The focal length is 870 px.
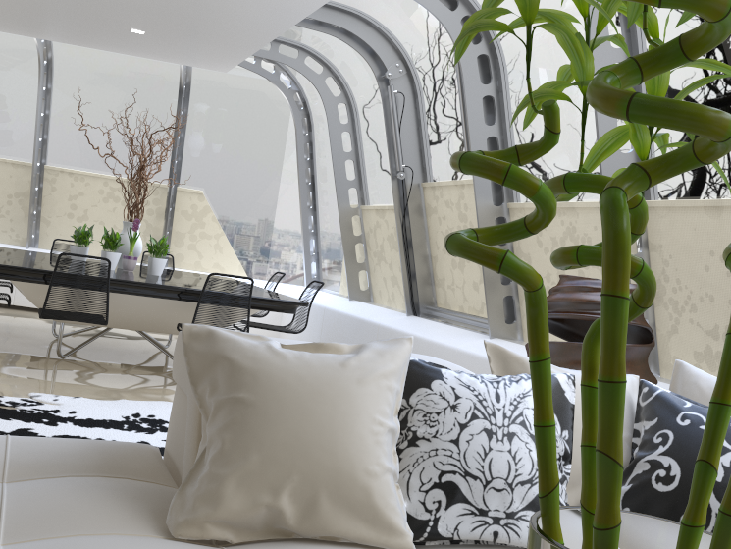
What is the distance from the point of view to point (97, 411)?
17.7 feet

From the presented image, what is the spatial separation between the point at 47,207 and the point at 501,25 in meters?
10.6

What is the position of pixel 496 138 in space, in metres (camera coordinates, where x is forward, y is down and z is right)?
(6.44, -1.01, 0.97)

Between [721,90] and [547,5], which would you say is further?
[547,5]

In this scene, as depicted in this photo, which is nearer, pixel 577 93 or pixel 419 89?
pixel 577 93

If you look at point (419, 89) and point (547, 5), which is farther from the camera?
point (419, 89)

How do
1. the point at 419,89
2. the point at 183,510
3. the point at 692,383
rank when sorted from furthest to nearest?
1. the point at 419,89
2. the point at 692,383
3. the point at 183,510

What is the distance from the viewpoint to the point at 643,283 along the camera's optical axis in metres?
0.80

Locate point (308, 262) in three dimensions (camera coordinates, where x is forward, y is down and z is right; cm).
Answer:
(1098, -15, -71)

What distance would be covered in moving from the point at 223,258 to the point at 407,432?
9.00 m

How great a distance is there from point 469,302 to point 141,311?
2648 mm

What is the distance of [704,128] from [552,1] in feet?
17.0

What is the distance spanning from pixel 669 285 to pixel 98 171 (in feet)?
25.3

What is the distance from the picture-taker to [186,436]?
95.7 inches

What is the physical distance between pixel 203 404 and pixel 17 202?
9.28m

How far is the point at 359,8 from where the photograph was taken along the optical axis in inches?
286

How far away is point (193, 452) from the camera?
235cm

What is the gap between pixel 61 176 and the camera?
1053cm

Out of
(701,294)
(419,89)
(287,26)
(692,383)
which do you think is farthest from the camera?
(419,89)

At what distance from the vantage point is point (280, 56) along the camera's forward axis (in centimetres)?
887

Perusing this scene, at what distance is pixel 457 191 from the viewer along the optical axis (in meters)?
7.10

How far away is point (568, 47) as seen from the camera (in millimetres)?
852

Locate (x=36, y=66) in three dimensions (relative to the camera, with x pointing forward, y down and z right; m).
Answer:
(10.18, -2.39, -3.77)
